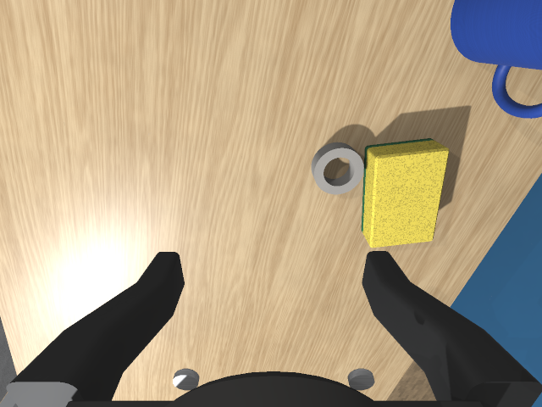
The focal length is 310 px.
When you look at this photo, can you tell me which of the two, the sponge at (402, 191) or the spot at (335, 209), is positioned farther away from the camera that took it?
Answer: The more distant is the spot at (335, 209).
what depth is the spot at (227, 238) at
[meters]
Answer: It's 0.371 m away.
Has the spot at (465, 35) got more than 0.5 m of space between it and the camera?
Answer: nope
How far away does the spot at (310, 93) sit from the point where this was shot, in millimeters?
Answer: About 294 mm.
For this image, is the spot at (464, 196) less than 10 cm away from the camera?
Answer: nope
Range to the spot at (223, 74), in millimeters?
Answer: Roughly 282 mm from the viewpoint.
